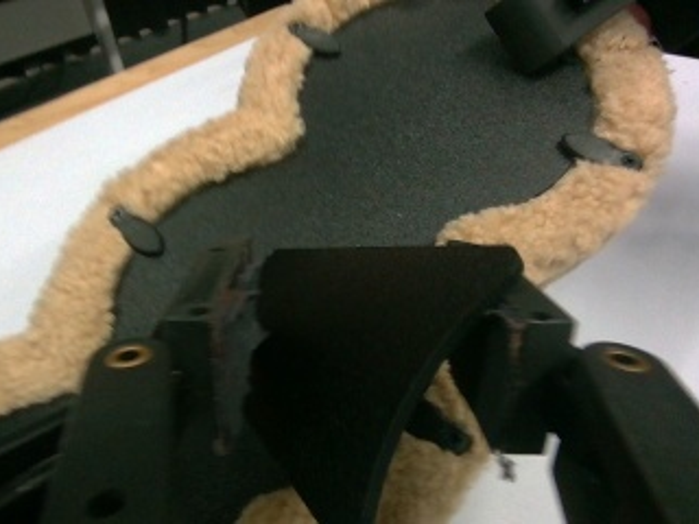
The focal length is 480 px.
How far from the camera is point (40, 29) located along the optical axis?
1.234 metres

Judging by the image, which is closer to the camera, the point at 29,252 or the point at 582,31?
the point at 582,31

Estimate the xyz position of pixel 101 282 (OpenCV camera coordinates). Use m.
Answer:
(-0.064, 0.005, 0.117)

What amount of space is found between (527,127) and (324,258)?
0.301 feet

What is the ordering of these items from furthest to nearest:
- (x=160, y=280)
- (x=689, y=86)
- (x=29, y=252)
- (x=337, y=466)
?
1. (x=689, y=86)
2. (x=29, y=252)
3. (x=160, y=280)
4. (x=337, y=466)

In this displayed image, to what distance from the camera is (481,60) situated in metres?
0.164

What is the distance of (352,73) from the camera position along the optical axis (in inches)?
6.21

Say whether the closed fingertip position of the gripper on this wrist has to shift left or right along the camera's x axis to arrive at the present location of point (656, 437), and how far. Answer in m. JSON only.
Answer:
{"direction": "right", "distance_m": 0.038}

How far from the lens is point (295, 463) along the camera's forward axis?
77mm

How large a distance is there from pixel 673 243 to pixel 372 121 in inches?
7.27

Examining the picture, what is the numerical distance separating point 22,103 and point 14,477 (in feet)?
6.013

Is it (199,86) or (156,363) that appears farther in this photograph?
(199,86)

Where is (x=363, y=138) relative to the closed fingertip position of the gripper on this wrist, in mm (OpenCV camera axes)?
(5, -40, 37)

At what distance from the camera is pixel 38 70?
161.1 centimetres

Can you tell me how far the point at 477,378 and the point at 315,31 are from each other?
128 millimetres

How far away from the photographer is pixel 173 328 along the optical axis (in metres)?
0.073

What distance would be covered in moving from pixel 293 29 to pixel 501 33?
66mm

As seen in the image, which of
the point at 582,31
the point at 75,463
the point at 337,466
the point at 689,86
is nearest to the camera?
the point at 75,463

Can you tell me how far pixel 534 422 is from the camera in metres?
0.082

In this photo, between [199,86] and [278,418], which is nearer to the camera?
[278,418]

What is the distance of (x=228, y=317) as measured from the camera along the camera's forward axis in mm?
81

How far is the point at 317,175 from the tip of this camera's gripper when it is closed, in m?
0.039

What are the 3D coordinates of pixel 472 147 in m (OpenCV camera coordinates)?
(0.037, -0.035, 0.150)

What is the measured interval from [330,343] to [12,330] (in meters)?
0.194

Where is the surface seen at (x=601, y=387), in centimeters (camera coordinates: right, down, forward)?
(3.4, 1.7, 6.9)

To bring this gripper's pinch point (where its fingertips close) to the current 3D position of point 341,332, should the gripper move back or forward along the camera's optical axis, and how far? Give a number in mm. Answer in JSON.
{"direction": "back", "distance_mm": 30}

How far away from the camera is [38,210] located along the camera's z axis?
26.2cm
